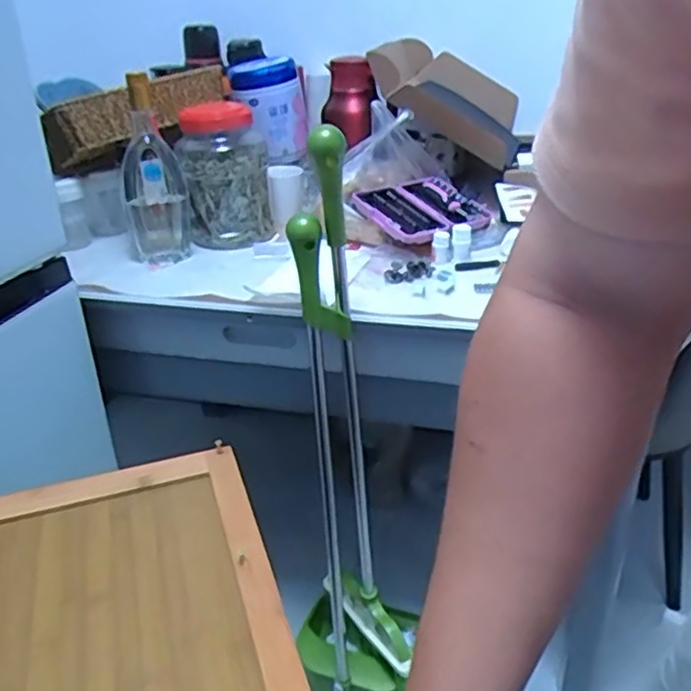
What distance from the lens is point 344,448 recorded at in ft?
3.426

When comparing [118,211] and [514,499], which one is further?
[118,211]

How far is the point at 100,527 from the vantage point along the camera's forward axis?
24.83 inches

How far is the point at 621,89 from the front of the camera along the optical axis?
24.5 centimetres

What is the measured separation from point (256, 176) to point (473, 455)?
89.4 centimetres

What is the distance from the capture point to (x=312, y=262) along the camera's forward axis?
0.813m

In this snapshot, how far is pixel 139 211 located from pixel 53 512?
1.835ft

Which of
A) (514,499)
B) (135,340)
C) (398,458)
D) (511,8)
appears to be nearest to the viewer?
(514,499)

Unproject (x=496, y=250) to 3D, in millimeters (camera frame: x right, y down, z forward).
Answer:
(239, -151, 1068)

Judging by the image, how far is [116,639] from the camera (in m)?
0.522

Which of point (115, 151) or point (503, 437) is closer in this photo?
point (503, 437)

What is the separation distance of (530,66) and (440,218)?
0.633 m

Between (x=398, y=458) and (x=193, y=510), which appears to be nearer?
(x=193, y=510)

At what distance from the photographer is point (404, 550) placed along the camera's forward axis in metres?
1.787

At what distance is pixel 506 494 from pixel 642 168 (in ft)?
0.504

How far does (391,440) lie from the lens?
1.588 m

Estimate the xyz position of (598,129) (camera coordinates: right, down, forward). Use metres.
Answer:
(0.098, -0.083, 0.262)

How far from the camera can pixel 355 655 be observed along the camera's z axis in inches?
45.42

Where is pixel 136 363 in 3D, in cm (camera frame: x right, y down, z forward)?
(-32.4, 2.8, 104.6)

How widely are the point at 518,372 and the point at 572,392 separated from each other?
0.025 meters

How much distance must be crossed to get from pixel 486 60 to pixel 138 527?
4.144 feet

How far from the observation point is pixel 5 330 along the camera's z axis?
79.8cm

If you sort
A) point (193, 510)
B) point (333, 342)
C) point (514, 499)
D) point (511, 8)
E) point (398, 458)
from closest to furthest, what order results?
point (514, 499)
point (193, 510)
point (333, 342)
point (511, 8)
point (398, 458)
